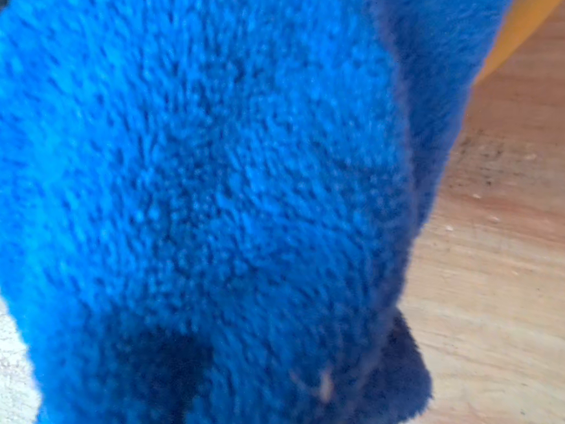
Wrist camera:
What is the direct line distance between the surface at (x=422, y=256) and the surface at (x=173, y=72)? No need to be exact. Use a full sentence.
The real-world distance between the surface at (x=422, y=256) and the surface at (x=173, y=72) is approximately 8 inches.
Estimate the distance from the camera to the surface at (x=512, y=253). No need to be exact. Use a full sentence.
The distance between the lens and the surface at (x=512, y=253) is 9 inches.
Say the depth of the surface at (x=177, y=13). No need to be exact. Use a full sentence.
Looking through the camera, the surface at (x=177, y=13) is about 2 inches away.
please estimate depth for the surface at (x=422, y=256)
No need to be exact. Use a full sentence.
The surface at (x=422, y=256) appears at a camera distance of 9 inches.
